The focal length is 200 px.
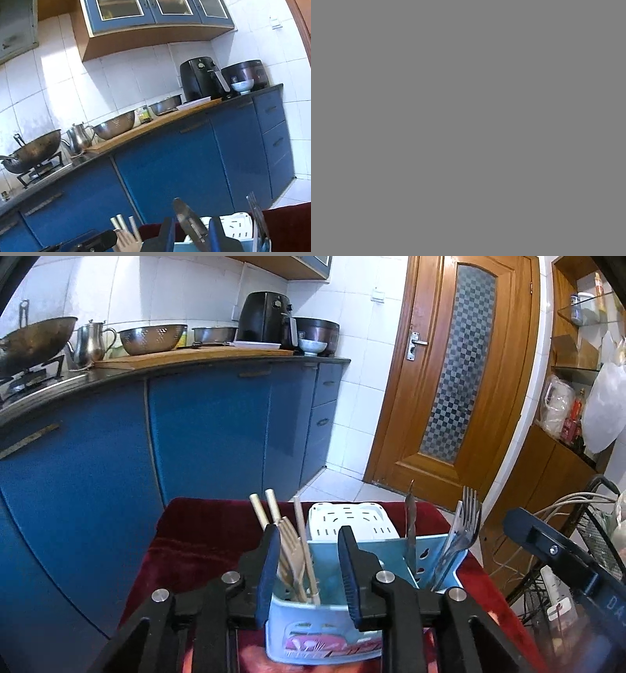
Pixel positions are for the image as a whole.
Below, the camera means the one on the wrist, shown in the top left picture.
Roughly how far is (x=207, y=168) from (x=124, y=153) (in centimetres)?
39.6

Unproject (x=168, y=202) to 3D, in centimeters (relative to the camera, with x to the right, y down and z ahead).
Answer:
(4.6, 30.6, 75.0)

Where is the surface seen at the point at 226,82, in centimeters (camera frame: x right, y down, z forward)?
(39.7, -26.8, 109.6)

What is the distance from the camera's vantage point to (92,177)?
63.2cm

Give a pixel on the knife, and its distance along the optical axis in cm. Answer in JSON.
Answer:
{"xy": [193, 229], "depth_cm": 18.2}

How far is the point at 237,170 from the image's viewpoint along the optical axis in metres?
0.95

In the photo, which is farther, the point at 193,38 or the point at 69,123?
the point at 193,38

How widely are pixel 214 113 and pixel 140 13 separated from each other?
2.338 feet

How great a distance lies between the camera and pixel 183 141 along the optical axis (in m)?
0.81

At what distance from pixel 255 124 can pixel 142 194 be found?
2.540 ft

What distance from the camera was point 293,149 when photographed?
127.4 cm

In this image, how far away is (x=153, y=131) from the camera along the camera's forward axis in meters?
0.75

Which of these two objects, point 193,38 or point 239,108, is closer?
point 239,108

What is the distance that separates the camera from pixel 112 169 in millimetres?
668

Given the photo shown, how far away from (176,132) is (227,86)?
0.52m

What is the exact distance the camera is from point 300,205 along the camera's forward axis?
333 millimetres

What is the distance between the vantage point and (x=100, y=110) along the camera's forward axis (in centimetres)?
118.3

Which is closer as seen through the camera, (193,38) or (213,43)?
(193,38)
